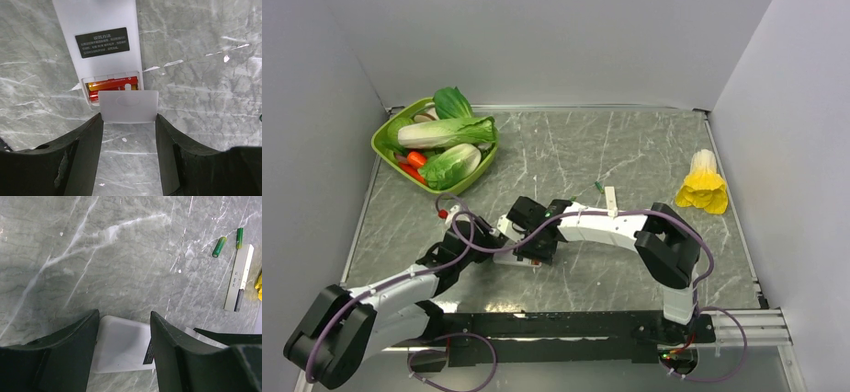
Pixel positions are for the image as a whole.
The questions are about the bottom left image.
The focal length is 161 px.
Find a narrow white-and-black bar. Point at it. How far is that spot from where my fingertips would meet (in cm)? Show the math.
Where the fingertips would meet: pixel (124, 313), depth ≈ 14.9 cm
Narrow white-and-black bar: pixel (240, 277), depth ≈ 34.7 cm
Ahead = object depth − fingertip depth = 34.7 − 14.9 = 19.8 cm
Right of the fingertips ≈ 24.6 cm
Down from the fingertips ≈ -5.5 cm
Total distance = √(ahead² + right² + down²) = √(19.8² + 24.6² + (-5.5)²) = 32.1 cm
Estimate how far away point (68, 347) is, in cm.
8.0
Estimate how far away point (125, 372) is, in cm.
19.3
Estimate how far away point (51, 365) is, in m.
0.063
